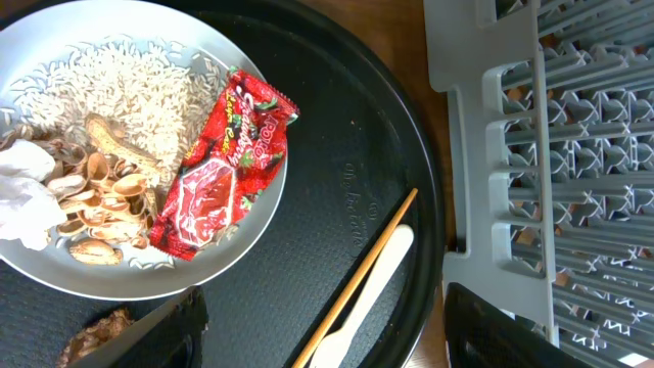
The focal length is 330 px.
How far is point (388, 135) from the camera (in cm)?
29.2
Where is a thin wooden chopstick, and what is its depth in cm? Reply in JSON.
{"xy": [380, 240], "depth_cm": 28.7}
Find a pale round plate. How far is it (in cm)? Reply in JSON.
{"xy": [205, 262], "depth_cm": 23.1}
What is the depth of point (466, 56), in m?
0.271
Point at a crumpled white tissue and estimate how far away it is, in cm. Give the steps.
Position in the image: (22, 194)
Endpoints: (33, 143), (33, 248)
Size in the image = 248 - 143 = 105 px
Physical size ≈ 5.7 cm
Depth = focal length · physical size / size in the image = 330 · 5.7 / 105 = 17.9 cm
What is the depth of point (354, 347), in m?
0.283
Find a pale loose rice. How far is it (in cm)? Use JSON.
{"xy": [113, 86], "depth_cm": 20.6}
